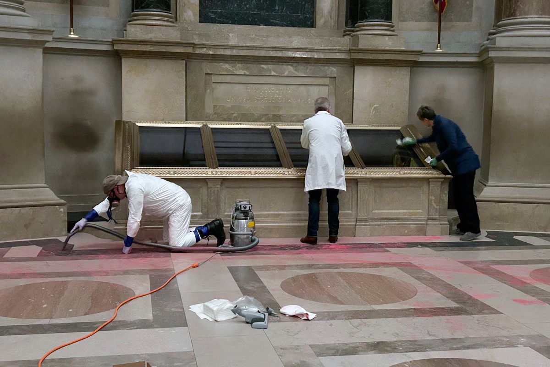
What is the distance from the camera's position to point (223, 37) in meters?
9.87

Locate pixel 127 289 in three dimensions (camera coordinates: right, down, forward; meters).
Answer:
(-1.33, 0.96, 5.64)

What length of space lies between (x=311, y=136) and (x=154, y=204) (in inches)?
86.9

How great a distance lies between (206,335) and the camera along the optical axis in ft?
14.6

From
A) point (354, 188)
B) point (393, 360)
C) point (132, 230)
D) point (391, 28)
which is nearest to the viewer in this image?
point (393, 360)

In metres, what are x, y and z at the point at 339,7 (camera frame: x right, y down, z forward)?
(1.14, -3.10, 10.97)

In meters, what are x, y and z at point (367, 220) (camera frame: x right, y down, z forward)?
(1.26, 0.51, 8.45)

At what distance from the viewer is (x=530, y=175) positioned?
949cm

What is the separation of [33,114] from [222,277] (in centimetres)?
393

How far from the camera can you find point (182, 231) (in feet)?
24.1

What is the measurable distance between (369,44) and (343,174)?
3.08m

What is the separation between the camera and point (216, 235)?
7.55 m

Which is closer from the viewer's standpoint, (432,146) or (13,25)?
(13,25)

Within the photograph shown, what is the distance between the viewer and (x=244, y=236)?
7438mm

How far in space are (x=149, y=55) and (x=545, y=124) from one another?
6057 millimetres

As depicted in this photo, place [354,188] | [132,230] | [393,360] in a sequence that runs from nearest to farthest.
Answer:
[393,360] → [132,230] → [354,188]

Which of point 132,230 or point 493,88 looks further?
point 493,88

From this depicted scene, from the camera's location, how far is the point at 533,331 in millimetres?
4684

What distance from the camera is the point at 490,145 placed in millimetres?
9672

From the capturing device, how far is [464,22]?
429 inches

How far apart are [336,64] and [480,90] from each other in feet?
8.43

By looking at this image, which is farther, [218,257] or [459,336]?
[218,257]

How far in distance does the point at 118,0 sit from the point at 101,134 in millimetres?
2134
